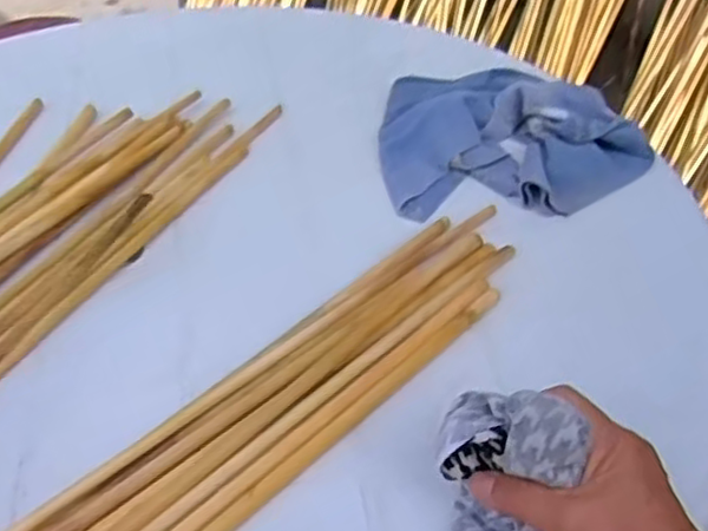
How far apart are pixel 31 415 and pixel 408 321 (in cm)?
24.7

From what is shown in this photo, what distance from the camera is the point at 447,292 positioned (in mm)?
544

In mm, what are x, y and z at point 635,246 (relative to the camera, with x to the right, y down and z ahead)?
(199, -11, 574)

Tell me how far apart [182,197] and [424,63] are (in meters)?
0.283

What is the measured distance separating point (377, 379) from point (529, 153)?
0.886ft

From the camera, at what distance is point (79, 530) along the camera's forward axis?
413mm

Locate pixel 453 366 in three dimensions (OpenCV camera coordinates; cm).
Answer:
(6.2, 6.5, 49.5)

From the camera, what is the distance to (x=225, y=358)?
20.68 inches

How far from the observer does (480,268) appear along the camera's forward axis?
566 mm

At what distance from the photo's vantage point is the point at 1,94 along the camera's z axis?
79.0 cm

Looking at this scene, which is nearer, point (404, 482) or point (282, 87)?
point (404, 482)

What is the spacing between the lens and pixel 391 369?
0.495 m

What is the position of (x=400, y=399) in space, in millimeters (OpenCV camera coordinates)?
(28, 83, 477)

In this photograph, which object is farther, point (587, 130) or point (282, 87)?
point (282, 87)

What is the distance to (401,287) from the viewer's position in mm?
548

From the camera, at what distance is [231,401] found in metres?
0.477

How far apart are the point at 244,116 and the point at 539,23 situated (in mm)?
997

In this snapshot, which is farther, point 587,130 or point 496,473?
point 587,130

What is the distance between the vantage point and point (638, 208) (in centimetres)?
59.2

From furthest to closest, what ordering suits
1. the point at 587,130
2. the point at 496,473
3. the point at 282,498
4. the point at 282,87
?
the point at 282,87, the point at 587,130, the point at 282,498, the point at 496,473

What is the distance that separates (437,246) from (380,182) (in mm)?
107

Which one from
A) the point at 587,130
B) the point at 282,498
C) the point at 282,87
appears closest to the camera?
the point at 282,498

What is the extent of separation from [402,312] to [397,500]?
14.4 cm
